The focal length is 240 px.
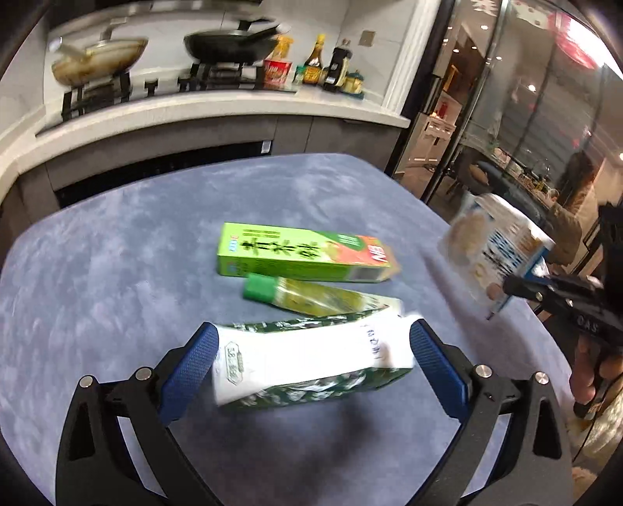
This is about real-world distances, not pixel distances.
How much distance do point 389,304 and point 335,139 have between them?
0.67 meters

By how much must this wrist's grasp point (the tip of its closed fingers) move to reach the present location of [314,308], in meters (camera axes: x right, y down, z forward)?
(0.002, 0.008, 0.052)

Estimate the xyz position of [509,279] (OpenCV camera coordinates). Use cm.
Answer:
(17.2, 2.3, 15.6)

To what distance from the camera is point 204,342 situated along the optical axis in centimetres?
9.5

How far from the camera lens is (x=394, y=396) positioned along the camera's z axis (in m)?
0.15

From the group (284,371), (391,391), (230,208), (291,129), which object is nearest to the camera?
(284,371)

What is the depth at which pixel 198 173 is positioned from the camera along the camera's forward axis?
302mm

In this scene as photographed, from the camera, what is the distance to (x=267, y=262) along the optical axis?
186mm

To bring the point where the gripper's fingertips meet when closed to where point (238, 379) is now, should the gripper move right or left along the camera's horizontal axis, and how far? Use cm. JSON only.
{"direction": "left", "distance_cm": 3.5}

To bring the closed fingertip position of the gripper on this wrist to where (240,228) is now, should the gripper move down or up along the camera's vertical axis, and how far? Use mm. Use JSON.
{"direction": "up", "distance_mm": 56}

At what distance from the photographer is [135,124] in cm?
32.6

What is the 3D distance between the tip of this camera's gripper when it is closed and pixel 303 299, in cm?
5.1

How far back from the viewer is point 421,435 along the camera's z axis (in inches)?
5.02

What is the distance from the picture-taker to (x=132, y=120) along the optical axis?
12.44 inches

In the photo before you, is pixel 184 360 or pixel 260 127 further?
pixel 260 127

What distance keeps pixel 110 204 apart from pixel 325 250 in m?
0.28

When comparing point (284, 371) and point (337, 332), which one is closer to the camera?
point (284, 371)

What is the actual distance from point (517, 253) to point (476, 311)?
105mm

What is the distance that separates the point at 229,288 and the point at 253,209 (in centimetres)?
11.1

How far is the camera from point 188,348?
84 millimetres

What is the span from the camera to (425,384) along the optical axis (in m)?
0.16

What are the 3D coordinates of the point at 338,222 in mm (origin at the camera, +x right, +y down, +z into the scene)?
(32, -37, 284)

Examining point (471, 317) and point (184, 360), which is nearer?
point (184, 360)

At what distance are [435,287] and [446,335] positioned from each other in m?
0.06

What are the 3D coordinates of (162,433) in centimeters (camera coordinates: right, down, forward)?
(-4.0, 4.8, 4.1)

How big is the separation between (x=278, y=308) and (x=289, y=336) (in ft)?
0.22

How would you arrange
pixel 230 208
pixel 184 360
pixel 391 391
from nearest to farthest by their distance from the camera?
pixel 184 360, pixel 391 391, pixel 230 208
